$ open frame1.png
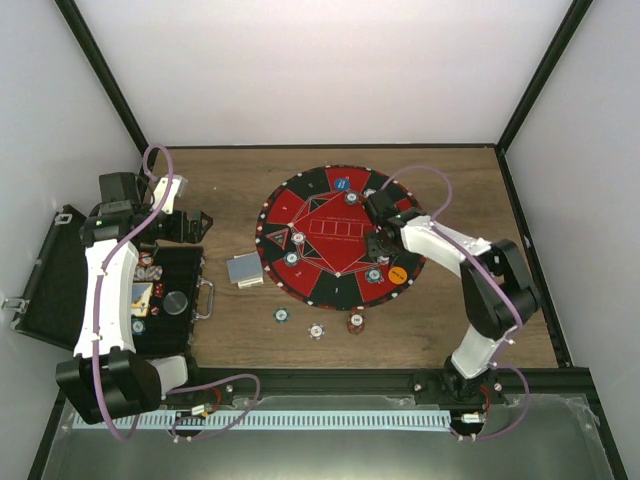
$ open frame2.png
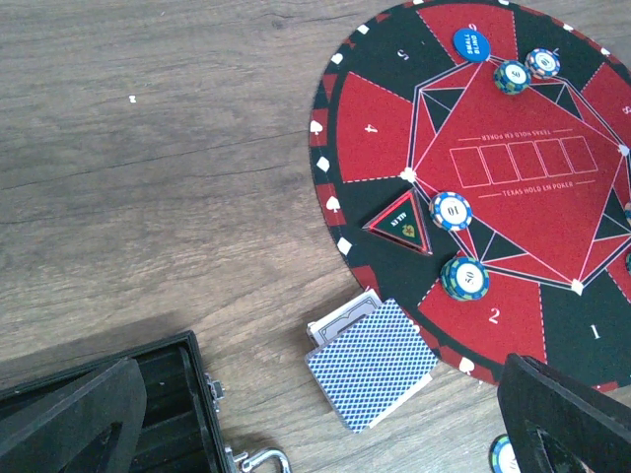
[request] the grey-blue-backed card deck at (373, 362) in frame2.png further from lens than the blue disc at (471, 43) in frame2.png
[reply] No.
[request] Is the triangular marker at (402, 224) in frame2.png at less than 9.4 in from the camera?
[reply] No.
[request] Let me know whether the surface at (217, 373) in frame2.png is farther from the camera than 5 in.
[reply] Yes.
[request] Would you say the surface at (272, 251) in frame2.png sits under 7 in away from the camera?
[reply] No.
